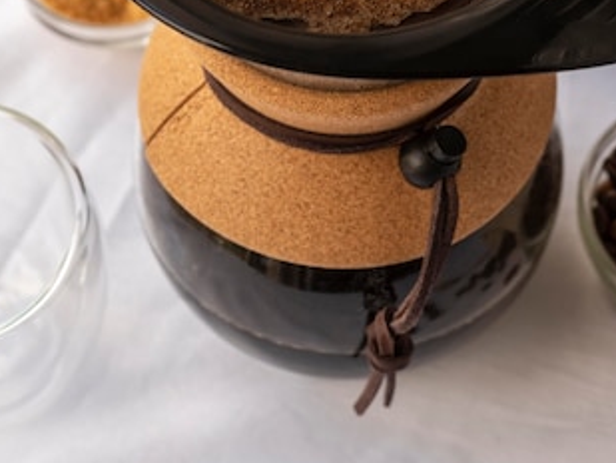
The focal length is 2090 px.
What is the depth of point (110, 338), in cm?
57.9
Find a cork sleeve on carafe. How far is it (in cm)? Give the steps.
Location: (323, 182)
Edges: (144, 142), (531, 170)
Size in the image = sqrt((531 - 144)**2 + (170 - 142)**2) = 388 px
Real size ~ 9.3 cm
Depth = focal length * real size / size in the image = 2090 * 9.3 / 388 = 50.1 cm
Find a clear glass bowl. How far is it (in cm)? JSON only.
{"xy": [52, 12], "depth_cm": 62.6}
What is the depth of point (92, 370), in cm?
57.2
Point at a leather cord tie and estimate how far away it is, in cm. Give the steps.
Location: (405, 318)
Edges: (361, 414), (451, 126)
Size in the image = sqrt((451 - 361)**2 + (414 - 126)**2) = 302 px
Real size ~ 6.9 cm
Depth = focal length * real size / size in the image = 2090 * 6.9 / 302 = 47.8 cm
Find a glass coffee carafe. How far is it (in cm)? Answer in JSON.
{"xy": [413, 102], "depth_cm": 46.4}
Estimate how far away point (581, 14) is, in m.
0.437
